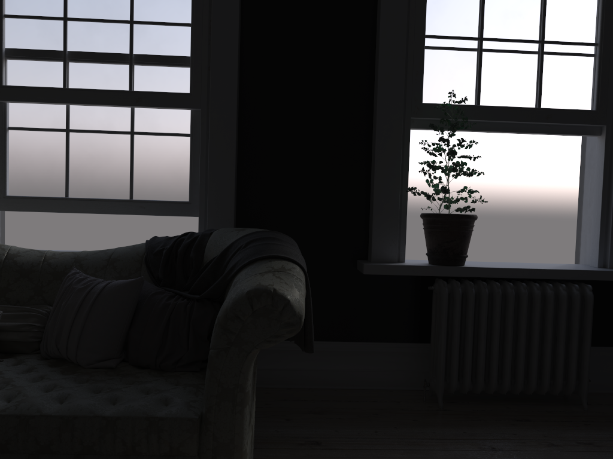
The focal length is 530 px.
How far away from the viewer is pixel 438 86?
362 cm

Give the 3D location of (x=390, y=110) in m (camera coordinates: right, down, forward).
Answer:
(0.56, -0.87, 3.56)

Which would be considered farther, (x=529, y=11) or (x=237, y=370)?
(x=529, y=11)

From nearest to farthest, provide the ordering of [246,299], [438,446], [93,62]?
1. [246,299]
2. [438,446]
3. [93,62]

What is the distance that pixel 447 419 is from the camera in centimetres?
323

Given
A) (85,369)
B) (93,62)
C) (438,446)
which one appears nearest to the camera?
(85,369)

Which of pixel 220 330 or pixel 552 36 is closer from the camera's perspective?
pixel 220 330

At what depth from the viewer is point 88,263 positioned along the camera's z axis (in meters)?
3.04

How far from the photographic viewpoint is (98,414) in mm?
2063

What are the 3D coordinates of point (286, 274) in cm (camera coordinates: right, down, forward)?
(-8, 14, 223)

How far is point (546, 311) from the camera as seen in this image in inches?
136

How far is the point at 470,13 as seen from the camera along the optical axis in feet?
11.8

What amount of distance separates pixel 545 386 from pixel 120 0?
3.77m

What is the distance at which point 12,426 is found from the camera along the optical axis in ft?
6.67

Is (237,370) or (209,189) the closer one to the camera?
(237,370)

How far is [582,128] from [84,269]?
3394 mm

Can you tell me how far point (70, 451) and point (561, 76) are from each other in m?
3.67

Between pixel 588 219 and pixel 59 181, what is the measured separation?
382 centimetres

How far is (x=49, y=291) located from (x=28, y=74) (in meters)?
1.53

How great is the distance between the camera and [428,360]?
378 centimetres

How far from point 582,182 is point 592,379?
1.47 metres

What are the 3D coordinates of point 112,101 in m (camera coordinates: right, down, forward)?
(-1.27, -0.92, 3.49)

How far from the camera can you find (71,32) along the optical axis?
3484mm
